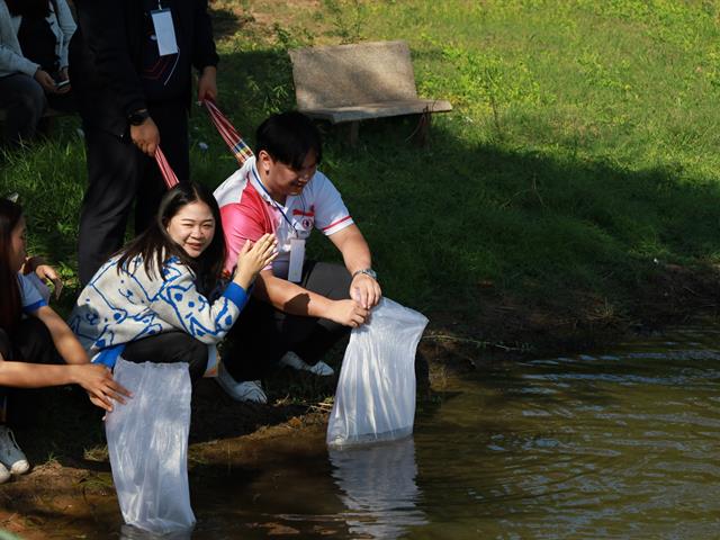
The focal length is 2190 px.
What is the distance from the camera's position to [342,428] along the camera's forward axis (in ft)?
29.3

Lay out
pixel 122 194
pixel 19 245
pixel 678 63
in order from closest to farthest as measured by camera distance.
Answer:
pixel 19 245 < pixel 122 194 < pixel 678 63

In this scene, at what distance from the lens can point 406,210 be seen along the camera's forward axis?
45.1 feet

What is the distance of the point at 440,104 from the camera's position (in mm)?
16691

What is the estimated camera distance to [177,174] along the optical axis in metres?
9.61

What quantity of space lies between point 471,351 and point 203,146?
3724 millimetres

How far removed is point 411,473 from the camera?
8.58 meters

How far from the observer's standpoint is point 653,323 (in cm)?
1229

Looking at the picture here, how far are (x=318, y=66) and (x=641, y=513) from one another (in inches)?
374

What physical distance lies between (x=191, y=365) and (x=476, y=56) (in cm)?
1311

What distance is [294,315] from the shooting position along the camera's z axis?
899 cm

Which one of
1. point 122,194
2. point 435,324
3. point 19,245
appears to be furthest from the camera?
point 435,324

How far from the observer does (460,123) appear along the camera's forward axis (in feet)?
58.3

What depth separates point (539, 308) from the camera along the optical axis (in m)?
12.1

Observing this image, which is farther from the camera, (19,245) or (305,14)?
(305,14)

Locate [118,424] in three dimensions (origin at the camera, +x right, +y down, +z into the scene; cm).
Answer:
(-80, 51, 726)

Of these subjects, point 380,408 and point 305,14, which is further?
point 305,14

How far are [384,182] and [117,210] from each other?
5828mm

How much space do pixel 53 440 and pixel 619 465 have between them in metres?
2.23

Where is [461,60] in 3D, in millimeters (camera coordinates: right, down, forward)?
(961, -1981, 20690)

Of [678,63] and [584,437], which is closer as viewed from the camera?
[584,437]

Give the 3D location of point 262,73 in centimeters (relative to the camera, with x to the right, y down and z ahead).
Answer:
(-81, -164, 1833)

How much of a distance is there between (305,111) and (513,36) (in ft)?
22.4
